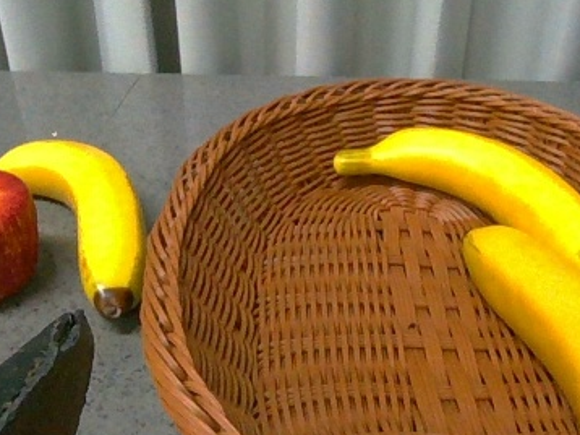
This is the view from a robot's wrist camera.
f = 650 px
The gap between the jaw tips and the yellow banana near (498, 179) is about 29 cm.
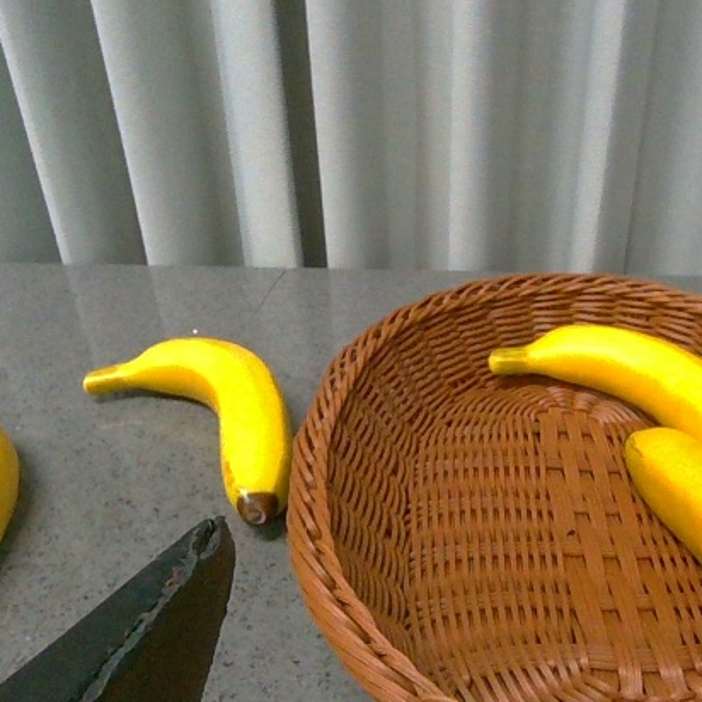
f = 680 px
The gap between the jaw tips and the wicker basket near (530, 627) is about 18 cm.
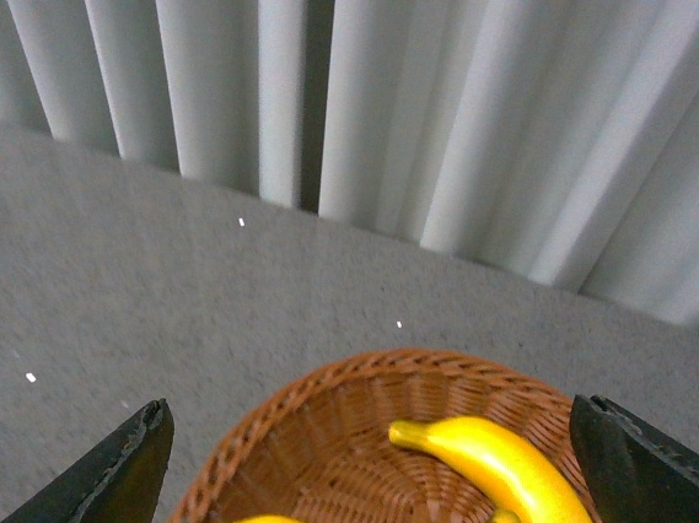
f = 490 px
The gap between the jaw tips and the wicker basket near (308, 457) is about 21 cm.
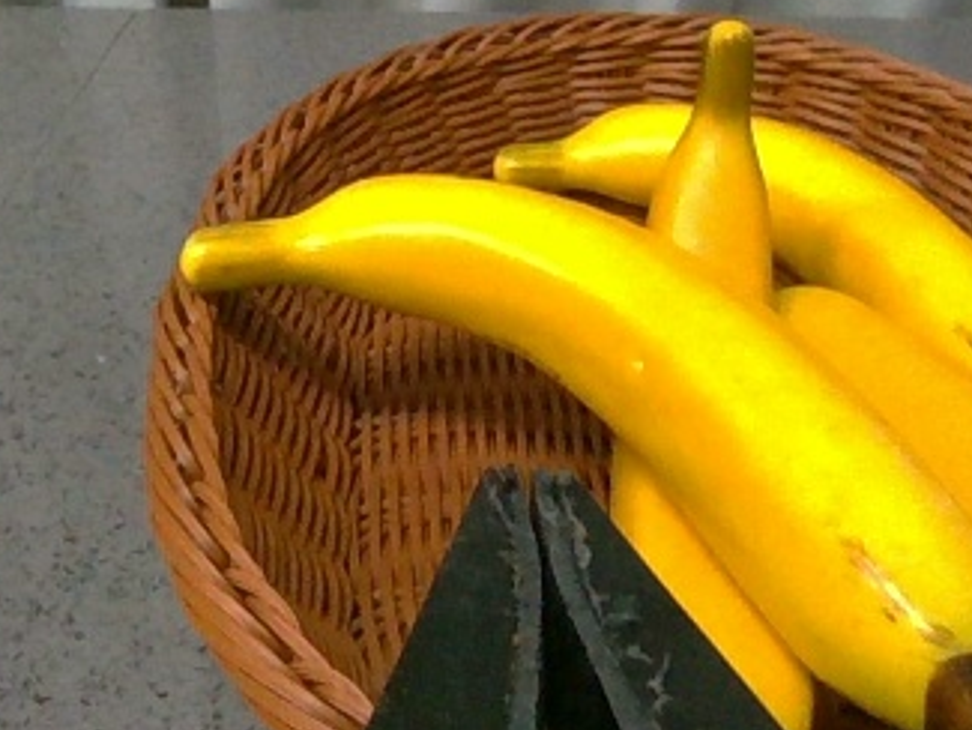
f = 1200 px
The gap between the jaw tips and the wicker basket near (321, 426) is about 22 cm.
